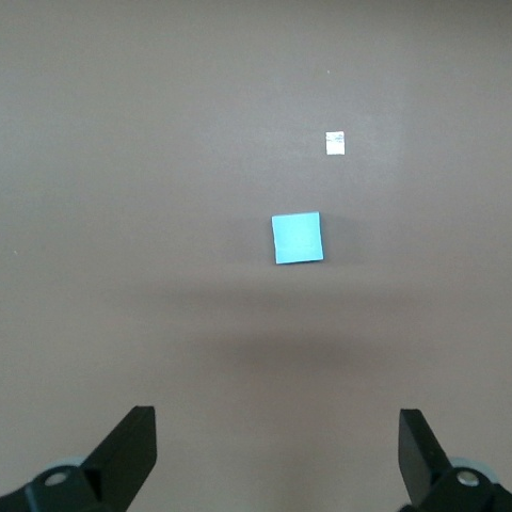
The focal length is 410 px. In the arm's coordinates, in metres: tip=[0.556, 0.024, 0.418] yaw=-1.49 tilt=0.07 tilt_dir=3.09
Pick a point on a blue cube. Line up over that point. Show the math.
Blue cube: at (298, 236)
Where the gripper would land: (300, 259)
Offset right in the picture ≈ -0.002 m
Offset up in the picture ≈ 0.031 m
Picture right, in the arm's axes = (cos(yaw), sin(yaw)) = (cos(-1.49), sin(-1.49)) = (0.081, -0.997)
Picture up, in the arm's axes = (-sin(yaw), cos(yaw)) = (0.997, 0.081)
Move = offset right * picture right + offset up * picture up = -0.002 * (0.081, -0.997) + 0.031 * (0.997, 0.081) = (0.031, 0.005) m
Target = tip + move = (0.556, 0.024) + (0.031, 0.005) = (0.587, 0.029) m
Distance to move = sqrt(0.031^2 + 0.005^2) = 0.031 m
Lined up already (within 0.02 m)? 0.031 >= 0.02, so no
